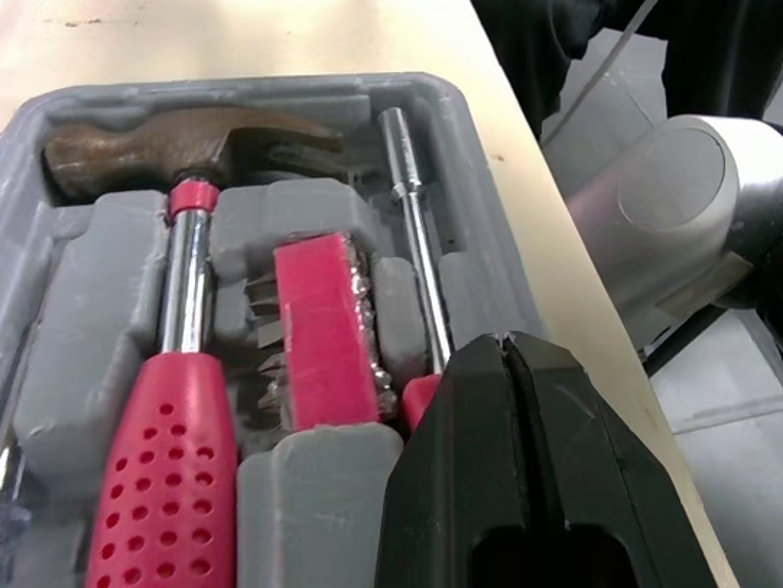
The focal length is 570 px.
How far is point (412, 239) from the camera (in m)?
0.132
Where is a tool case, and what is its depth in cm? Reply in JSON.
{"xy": [75, 270], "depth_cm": 11.9}
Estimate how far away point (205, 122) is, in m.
0.146
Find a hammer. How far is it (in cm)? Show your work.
Position in the image: (213, 143)
Edge pixels: (46, 162), (341, 138)
Apparent size = √((341 − 46)² + (162 − 138)²) = 296 px
Real size ≈ 7.2 cm
Distance from the camera = focal length × real size ÷ apparent size = 570 × 7.2 ÷ 296 = 13.9 cm
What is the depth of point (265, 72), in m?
0.198
